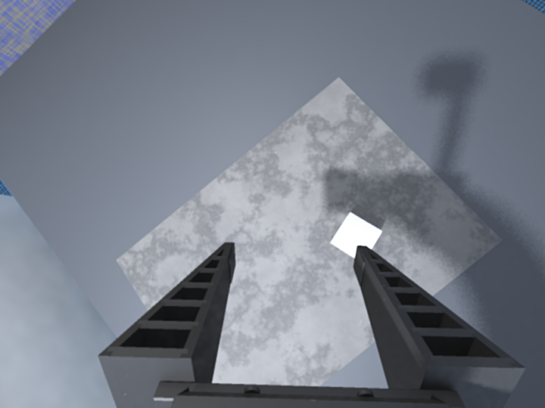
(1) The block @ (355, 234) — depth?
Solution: I'd say 362 mm.
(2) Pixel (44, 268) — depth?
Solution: I'd say 665 mm.
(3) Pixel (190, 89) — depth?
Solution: I'd say 482 mm.
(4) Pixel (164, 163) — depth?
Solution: I'd say 468 mm.
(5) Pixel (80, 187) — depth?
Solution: I'd say 485 mm.
